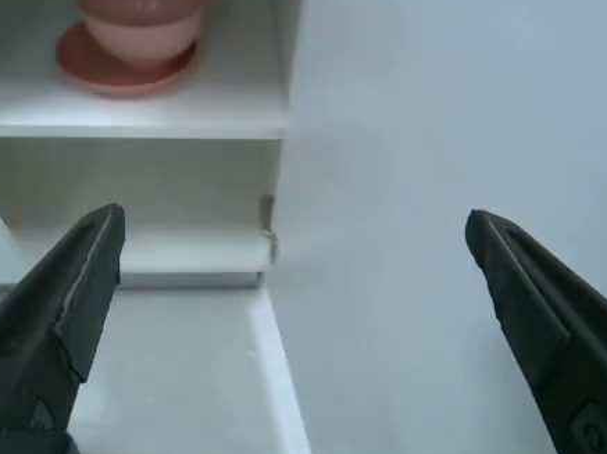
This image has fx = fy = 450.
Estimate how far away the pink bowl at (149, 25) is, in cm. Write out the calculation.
Real size ≈ 12.5 cm
Edges: (86, 25), (199, 25)
Apparent size = 199 - 86 = 113 px
Distance = focal length × real size / apparent size = 450 × 12.5 / 113 = 49.8 cm
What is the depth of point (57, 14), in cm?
61.7
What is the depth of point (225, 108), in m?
0.511
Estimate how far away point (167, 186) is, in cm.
79.2
